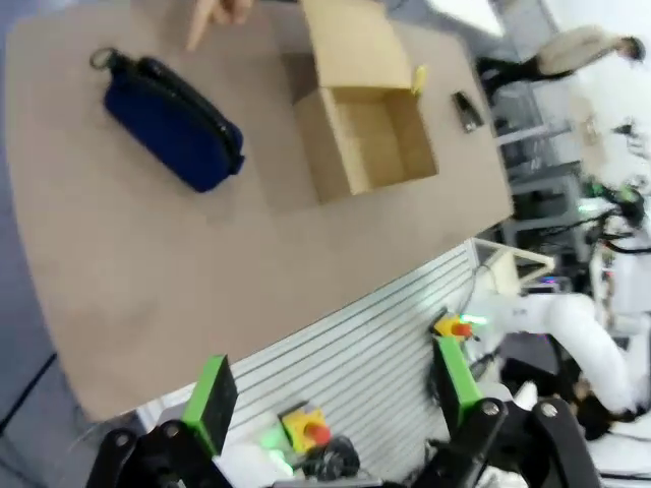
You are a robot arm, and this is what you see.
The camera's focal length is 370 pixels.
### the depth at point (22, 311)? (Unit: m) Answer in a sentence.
The distance from the camera to point (22, 311) is 0.95m.

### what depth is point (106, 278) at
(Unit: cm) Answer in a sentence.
The estimated depth of point (106, 278) from the camera is 42cm.

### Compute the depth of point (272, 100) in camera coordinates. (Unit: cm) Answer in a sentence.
Seen from the camera, point (272, 100) lies at a depth of 58cm.

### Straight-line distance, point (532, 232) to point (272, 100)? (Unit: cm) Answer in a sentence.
Point (532, 232) and point (272, 100) sit about 254cm from each other.

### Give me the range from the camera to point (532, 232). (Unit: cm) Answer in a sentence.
From where the picture was taken, point (532, 232) is about 251cm away.

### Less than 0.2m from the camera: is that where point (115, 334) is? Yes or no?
No.

